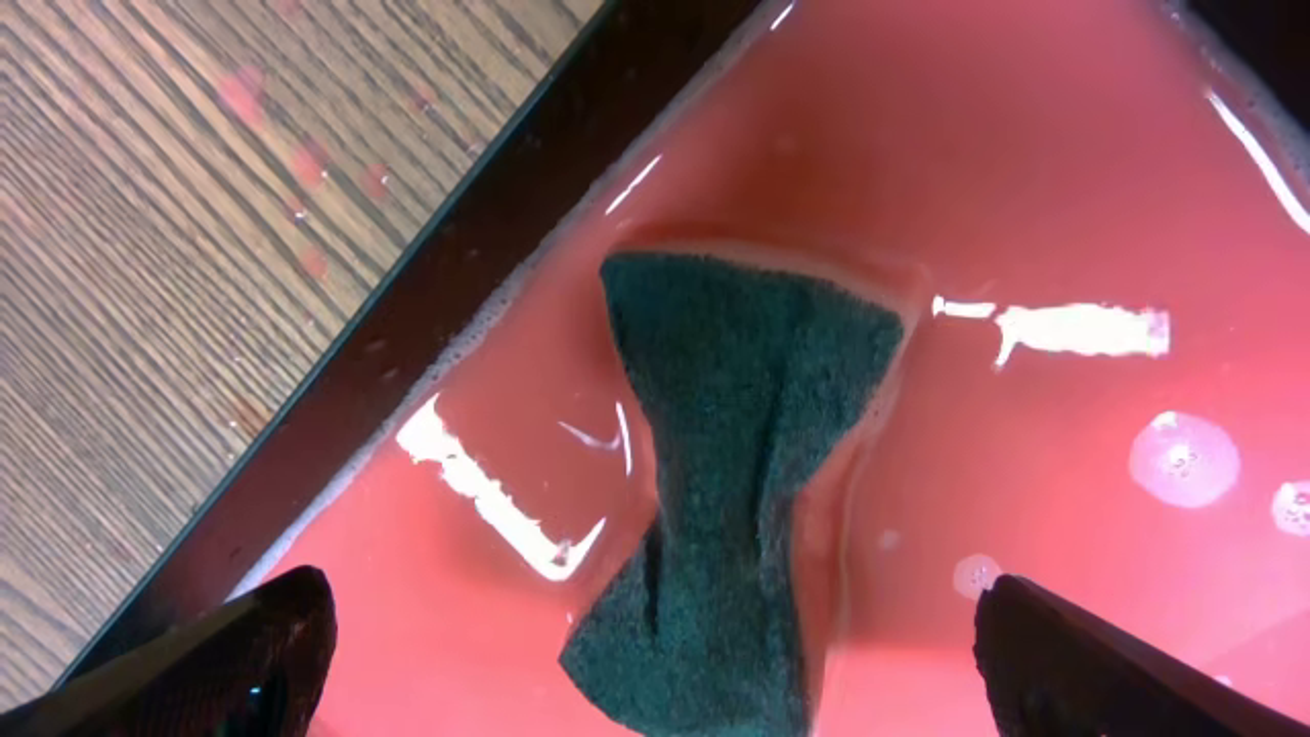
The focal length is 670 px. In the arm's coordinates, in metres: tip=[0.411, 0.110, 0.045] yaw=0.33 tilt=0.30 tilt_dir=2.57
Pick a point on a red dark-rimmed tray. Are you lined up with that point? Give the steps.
Red dark-rimmed tray: at (1065, 185)
Where the gripper would land: (670, 549)
Offset right in the picture ~ 0.062 m
Offset up in the picture ~ 0.060 m
Picture right, in the arm's axes = (cos(yaw), sin(yaw)) = (cos(0.33), sin(0.33)) = (0.946, 0.324)
Picture up, in the arm's axes = (-sin(yaw), cos(yaw)) = (-0.324, 0.946)
Move = offset right * picture right + offset up * picture up = 0.062 * (0.946, 0.324) + 0.060 * (-0.324, 0.946) = (0.039, 0.077) m
Goal = tip + move = (0.411, 0.110) + (0.039, 0.077) = (0.450, 0.187) m
Length of the move = sqrt(0.039**2 + 0.077**2) = 0.086 m
Lined up (within 0.02 m)? 0.086 >= 0.02, so no
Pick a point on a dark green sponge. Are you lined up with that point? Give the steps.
Dark green sponge: at (748, 482)
Where the gripper would land: (670, 549)
Offset right in the picture ~ 0.013 m
Offset up in the picture ~ 0.013 m
Picture right, in the arm's axes = (cos(yaw), sin(yaw)) = (cos(0.33), sin(0.33)) = (0.946, 0.324)
Picture up, in the arm's axes = (-sin(yaw), cos(yaw)) = (-0.324, 0.946)
Move = offset right * picture right + offset up * picture up = 0.013 * (0.946, 0.324) + 0.013 * (-0.324, 0.946) = (0.008, 0.017) m
Goal = tip + move = (0.411, 0.110) + (0.008, 0.017) = (0.419, 0.127) m
Length of the move = sqrt(0.008**2 + 0.017**2) = 0.019 m
Lined up (within 0.02 m)? 0.019 < 0.02, so yes
